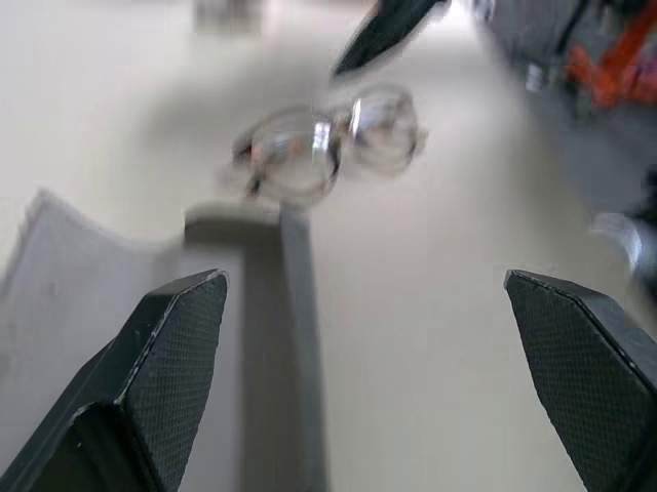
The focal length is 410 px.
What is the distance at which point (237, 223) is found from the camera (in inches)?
8.38

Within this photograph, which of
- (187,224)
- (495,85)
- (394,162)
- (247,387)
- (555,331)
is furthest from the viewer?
(495,85)

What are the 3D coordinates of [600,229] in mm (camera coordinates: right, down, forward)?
(166, -12, 246)

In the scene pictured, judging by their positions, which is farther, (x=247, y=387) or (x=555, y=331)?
(x=247, y=387)

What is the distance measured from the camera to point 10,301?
0.563ft

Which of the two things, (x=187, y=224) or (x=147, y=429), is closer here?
(x=147, y=429)

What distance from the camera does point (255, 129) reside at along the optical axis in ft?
0.853

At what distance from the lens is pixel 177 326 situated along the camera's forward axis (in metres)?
0.072

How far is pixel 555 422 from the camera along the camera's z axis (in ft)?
0.259

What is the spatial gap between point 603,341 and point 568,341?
0.010m

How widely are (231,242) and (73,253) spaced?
7.3cm

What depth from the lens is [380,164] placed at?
255 mm

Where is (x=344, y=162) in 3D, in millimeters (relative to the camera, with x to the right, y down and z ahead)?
(9, -53, 252)

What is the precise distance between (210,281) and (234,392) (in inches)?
3.44

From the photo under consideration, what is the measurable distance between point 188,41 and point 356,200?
0.202m

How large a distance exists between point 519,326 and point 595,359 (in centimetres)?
3.0

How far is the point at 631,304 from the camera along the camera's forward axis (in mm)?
213

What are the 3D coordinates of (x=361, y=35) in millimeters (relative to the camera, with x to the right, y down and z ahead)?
(16, -111, 208)

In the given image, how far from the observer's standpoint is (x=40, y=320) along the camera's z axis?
6.66 inches

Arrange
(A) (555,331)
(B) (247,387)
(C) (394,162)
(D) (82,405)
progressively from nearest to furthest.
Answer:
(D) (82,405)
(A) (555,331)
(B) (247,387)
(C) (394,162)

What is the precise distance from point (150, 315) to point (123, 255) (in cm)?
13.9

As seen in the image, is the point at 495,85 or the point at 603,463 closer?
the point at 603,463

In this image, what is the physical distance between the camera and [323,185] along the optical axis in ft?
0.783
